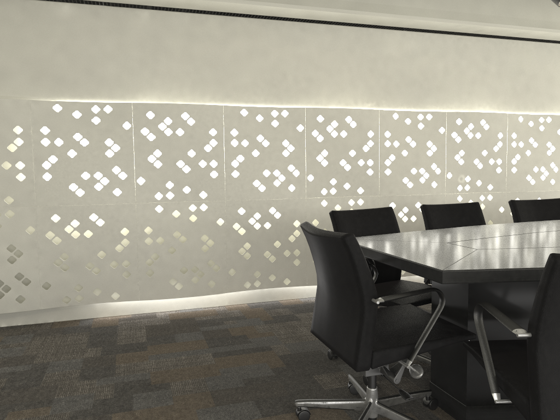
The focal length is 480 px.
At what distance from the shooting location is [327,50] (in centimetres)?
357

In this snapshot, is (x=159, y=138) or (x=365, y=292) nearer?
(x=365, y=292)

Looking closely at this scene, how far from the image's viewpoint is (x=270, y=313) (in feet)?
10.8

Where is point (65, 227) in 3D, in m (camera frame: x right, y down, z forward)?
(-1.35, 0.11, 3.06)

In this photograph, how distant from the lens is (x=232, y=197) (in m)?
3.37

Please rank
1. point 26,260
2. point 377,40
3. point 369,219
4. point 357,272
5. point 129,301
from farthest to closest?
1. point 377,40
2. point 129,301
3. point 26,260
4. point 369,219
5. point 357,272

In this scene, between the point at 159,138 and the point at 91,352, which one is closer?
the point at 91,352

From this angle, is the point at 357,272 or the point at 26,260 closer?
the point at 357,272

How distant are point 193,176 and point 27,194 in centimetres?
103

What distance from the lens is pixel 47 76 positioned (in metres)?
3.03

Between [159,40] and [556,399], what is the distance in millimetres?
2976

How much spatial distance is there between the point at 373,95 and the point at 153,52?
1.64 meters

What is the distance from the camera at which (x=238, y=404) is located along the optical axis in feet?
6.51

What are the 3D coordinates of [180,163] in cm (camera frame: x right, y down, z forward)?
(-68, -32, 331)

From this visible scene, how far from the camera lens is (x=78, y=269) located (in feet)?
10.2

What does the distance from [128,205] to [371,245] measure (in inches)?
73.1

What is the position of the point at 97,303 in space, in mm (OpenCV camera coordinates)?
(-1210, 622, 3218)

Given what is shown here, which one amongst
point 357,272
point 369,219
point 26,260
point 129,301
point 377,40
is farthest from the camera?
point 377,40

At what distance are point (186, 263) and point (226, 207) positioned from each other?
470 mm

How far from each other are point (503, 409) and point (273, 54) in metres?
2.63

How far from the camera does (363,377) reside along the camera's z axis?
2166mm

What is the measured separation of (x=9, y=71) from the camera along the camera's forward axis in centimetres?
297

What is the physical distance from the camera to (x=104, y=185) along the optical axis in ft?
10.2
